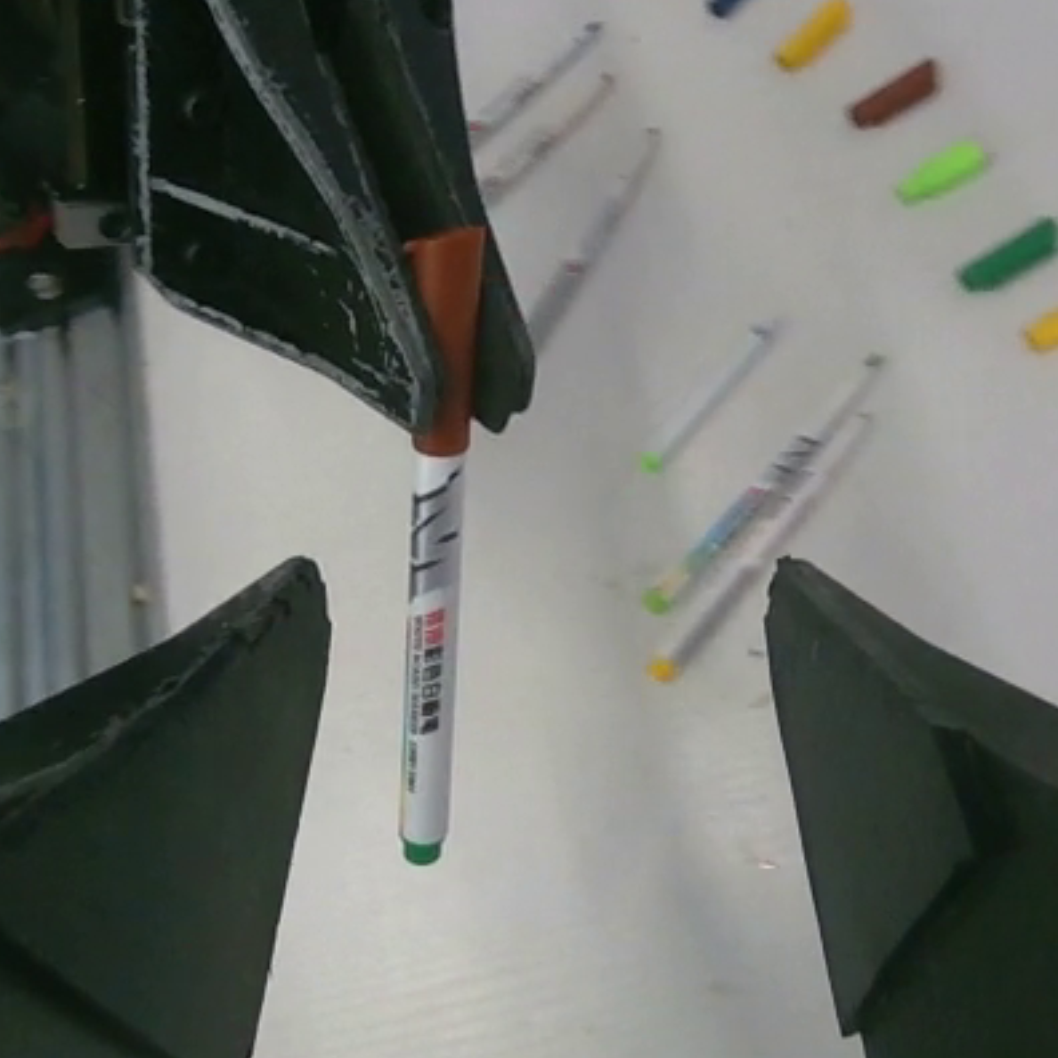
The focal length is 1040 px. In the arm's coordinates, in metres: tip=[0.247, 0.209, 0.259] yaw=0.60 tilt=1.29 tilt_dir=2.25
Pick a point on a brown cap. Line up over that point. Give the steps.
Brown cap: pixel (444, 263)
Where the gripper would land: (718, 773)
Gap right in the image ≈ -0.021 m
Gap up in the image ≈ 0.060 m
Image right, in the arm's axes = (cos(yaw), sin(yaw)) = (cos(0.60), sin(0.60)) = (0.825, 0.565)
Image up, in the arm's axes = (-sin(yaw), cos(yaw)) = (-0.565, 0.825)
Move = gap right × image right + gap up × image up = -0.021 × (0.825, 0.565) + 0.060 × (-0.565, 0.825) = (-0.051, 0.038) m
New position = tip + move = (0.247, 0.209) + (-0.051, 0.038) = (0.196, 0.247) m
Length of the move = √((-0.051)² + 0.038²) = 0.064 m
Already lined up (within 0.02 m)? 0.064 ≥ 0.02, so no
